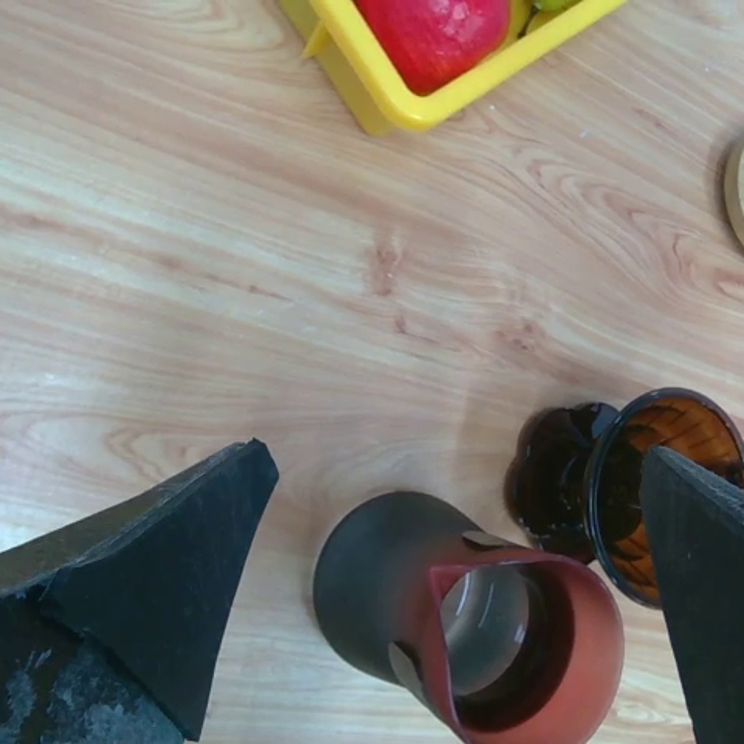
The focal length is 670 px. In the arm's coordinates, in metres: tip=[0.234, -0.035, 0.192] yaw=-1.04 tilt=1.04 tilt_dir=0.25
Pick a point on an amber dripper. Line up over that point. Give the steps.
Amber dripper: pixel (653, 425)
Spot straight below the gripper: (279, 445)
Gap right in the image ≈ 0.180 m
Gap up in the image ≈ 0.011 m
Image right, in the arm's axes = (cos(yaw), sin(yaw)) = (cos(-1.04), sin(-1.04)) = (0.506, -0.862)
Image up, in the arm's axes = (-sin(yaw), cos(yaw)) = (0.862, 0.506)
Move = gap right * image right + gap up * image up = 0.180 * (0.506, -0.862) + 0.011 * (0.862, 0.506) = (0.101, -0.150) m
New position = tip + move = (0.234, -0.035) + (0.101, -0.150) = (0.335, -0.185) m
Length of the move = sqrt(0.101^2 + (-0.150)^2) = 0.181 m
Already lined up (within 0.02 m)? 0.181 >= 0.02, so no
